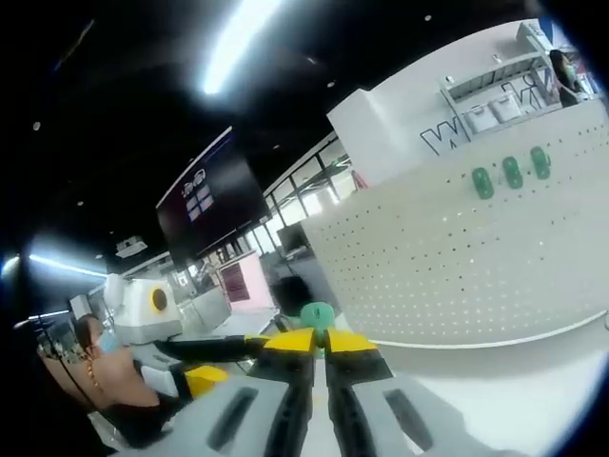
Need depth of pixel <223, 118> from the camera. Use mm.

2093 millimetres.

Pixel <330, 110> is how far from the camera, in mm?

2796 millimetres.

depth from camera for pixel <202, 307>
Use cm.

325.0 centimetres.

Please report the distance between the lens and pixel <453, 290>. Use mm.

279 millimetres.

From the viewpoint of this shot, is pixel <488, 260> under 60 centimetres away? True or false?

True.

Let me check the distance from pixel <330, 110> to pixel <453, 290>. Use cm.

325.2 centimetres.

